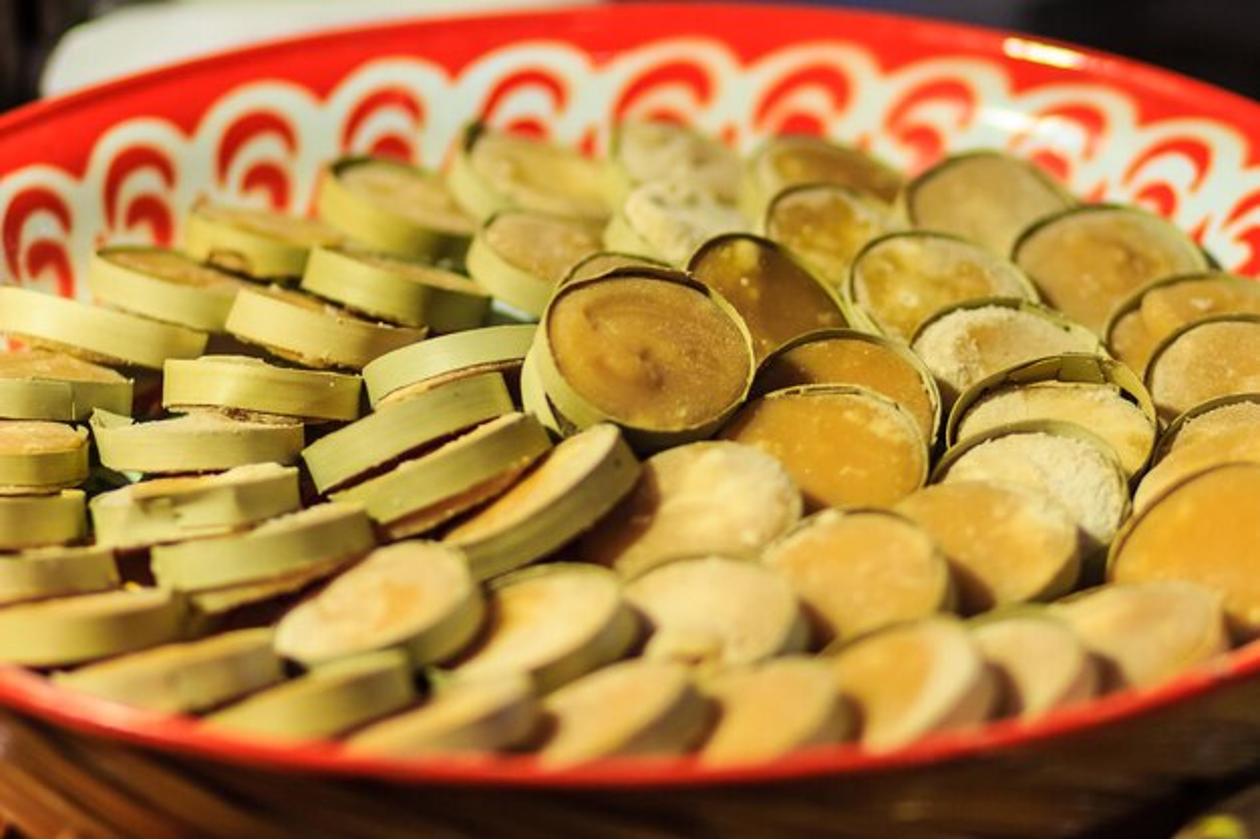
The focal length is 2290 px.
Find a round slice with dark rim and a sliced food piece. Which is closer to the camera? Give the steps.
Round slice with dark rim: pixel (697, 508), depth ≈ 52.6 cm
Sliced food piece: pixel (184, 673), depth ≈ 46.1 cm
Comparison: 46.1 < 52.6
Answer: sliced food piece
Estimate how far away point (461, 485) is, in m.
0.518
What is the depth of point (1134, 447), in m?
0.558
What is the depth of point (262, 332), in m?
0.569
